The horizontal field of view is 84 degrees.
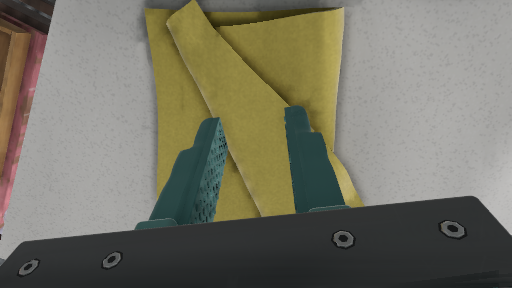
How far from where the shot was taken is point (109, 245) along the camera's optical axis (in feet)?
0.221

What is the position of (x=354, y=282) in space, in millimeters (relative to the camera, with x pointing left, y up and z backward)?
(-17, -24, -50)

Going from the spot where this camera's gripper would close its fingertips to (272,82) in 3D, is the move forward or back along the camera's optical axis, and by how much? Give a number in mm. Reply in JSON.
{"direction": "forward", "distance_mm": 47}

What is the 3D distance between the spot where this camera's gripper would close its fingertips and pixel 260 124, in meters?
0.048

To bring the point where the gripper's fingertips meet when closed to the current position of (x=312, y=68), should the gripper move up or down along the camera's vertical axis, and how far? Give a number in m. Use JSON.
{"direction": "up", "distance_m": 0.040}

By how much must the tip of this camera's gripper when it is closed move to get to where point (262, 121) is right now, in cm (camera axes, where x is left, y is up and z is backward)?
(-0.5, 0.7, -4.7)

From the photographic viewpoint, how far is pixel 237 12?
190 millimetres

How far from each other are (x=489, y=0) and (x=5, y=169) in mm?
1114

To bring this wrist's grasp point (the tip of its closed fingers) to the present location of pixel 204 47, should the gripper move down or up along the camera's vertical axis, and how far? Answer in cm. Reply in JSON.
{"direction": "up", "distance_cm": 5.3}

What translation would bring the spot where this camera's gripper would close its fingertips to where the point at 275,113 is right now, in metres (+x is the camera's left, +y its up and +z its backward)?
(-0.014, 0.013, -0.046)

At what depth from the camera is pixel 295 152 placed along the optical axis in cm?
10.9

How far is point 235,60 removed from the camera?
188 millimetres

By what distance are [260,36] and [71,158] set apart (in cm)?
18.5

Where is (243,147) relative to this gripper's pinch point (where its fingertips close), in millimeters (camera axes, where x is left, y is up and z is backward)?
(8, -11, -48)

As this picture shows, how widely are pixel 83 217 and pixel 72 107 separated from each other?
4.01 inches

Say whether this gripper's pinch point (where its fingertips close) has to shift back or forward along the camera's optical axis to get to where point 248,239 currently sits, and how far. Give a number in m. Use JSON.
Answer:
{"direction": "back", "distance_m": 0.091}

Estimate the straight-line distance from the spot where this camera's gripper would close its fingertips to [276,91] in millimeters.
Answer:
59

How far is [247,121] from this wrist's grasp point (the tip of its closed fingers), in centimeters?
4.6

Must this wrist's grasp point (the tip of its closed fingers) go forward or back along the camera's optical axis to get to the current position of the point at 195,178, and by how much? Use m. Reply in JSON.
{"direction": "back", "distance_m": 0.046}

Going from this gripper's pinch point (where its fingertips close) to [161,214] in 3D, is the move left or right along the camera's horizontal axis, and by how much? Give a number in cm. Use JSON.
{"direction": "left", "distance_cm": 3.0}
